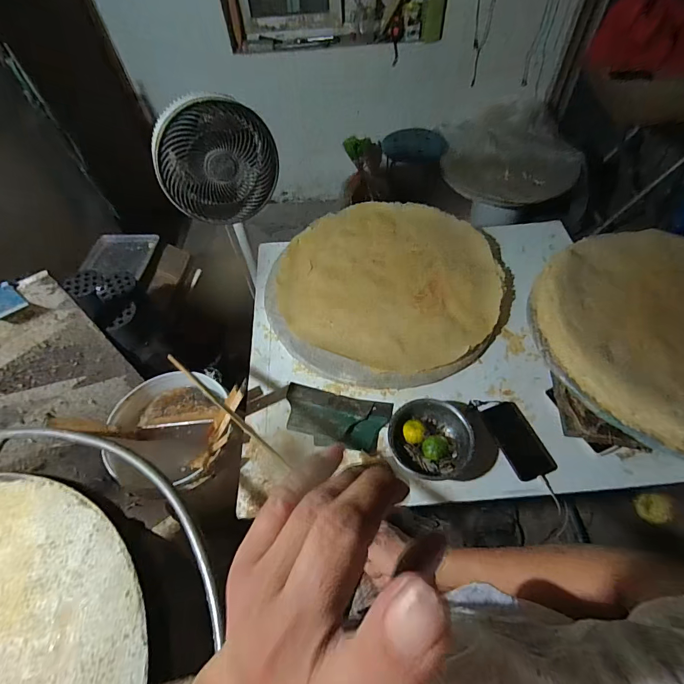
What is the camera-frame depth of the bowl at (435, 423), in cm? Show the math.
Edges: (387, 439), (474, 439)
Physical size across the line of sight: about 17.9 cm
Apparent size = 474 - 387 = 87 px
Focal length: about 380 px
Depth = focal length * physical size / apparent size = 380 * 17.9 / 87 = 78.2 cm
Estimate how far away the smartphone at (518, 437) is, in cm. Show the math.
Edges: (494, 404), (543, 477)
Physical size across the line of sight: about 18.4 cm
Apparent size = sqrt((543 - 494)^2 + (477 - 404)^2) = 88 px
Depth = focal length * physical size / apparent size = 380 * 18.4 / 88 = 79.5 cm
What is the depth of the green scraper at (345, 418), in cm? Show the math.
Edges: (286, 399), (389, 421)
Physical size across the line of sight: about 23.2 cm
Apparent size = sqrt((389 - 286)^2 + (421 - 399)^2) = 105 px
Depth = focal length * physical size / apparent size = 380 * 23.2 / 105 = 84.0 cm
